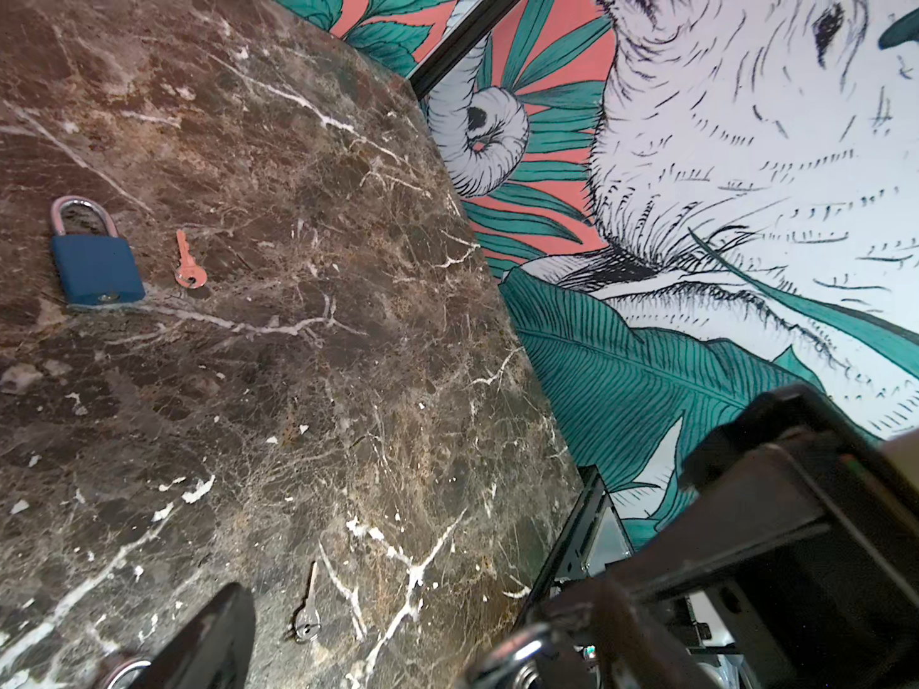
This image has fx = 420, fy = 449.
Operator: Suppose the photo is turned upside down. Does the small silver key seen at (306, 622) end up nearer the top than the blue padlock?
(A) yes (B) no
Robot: A
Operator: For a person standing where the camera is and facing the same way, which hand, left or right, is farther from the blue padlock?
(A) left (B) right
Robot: B
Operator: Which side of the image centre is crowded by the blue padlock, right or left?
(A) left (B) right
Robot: A
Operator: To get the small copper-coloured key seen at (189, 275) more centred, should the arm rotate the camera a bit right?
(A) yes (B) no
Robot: B
